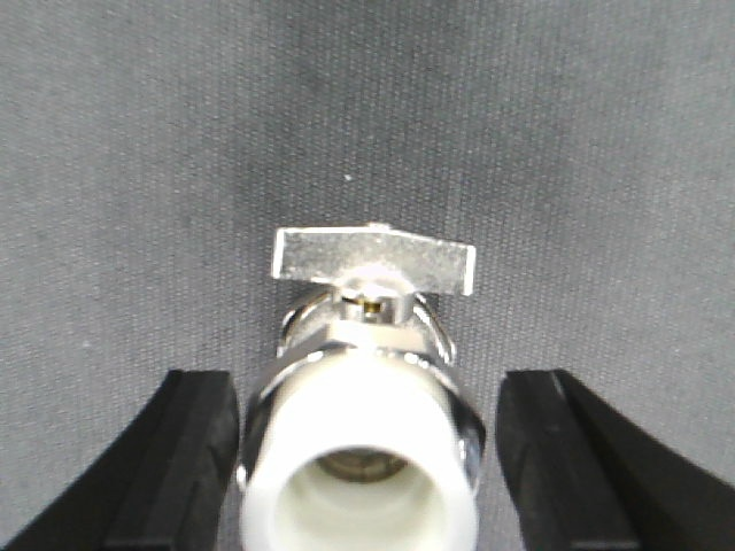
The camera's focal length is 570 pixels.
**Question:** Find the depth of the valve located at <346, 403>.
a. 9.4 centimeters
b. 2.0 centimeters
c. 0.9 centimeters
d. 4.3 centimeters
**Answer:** a

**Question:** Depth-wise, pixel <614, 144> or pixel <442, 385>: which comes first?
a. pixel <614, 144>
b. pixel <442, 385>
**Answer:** b

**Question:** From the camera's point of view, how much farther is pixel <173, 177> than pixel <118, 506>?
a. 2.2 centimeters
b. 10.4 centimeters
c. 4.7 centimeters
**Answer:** b

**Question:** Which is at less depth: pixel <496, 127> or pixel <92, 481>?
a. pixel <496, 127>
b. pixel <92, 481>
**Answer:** b

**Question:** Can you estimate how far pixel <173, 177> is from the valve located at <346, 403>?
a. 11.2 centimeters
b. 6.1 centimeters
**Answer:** a

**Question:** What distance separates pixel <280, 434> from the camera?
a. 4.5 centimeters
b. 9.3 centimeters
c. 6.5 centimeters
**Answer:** b

